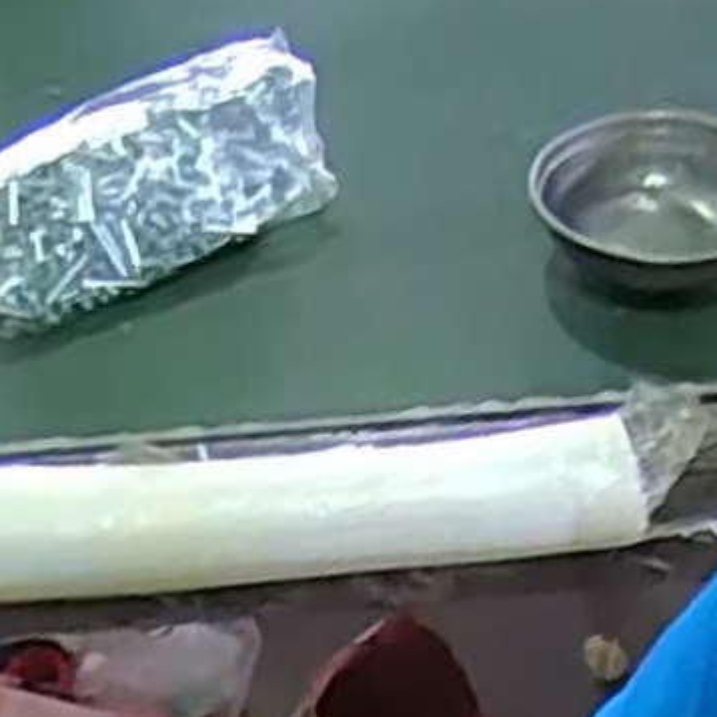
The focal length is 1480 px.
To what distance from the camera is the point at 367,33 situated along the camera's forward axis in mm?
1183

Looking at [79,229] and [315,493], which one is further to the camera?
[79,229]

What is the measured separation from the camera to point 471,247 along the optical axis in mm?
1100

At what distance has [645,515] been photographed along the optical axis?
795 millimetres

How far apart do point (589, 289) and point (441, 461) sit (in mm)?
187

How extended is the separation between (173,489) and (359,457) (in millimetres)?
105

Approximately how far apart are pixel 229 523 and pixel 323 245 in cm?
28.3

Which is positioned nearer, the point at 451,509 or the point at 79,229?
the point at 451,509

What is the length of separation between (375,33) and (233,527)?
53.4 centimetres

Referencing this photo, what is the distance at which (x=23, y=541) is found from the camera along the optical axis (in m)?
0.814

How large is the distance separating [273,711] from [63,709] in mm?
239

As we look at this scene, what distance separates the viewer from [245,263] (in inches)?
39.53

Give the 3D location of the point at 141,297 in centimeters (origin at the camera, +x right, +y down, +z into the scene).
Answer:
(-14.4, -4.0, 98.2)

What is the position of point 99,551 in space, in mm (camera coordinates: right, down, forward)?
(-144, 107, 817)

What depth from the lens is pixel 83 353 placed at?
0.975m

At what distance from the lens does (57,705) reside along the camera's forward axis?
1.646 m

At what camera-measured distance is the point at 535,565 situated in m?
0.830

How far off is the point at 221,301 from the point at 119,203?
0.306 ft

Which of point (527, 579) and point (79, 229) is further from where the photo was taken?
point (79, 229)

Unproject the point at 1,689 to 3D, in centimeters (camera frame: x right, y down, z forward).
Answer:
(-40.1, 37.2, 164.2)

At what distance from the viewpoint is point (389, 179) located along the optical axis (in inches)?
42.54
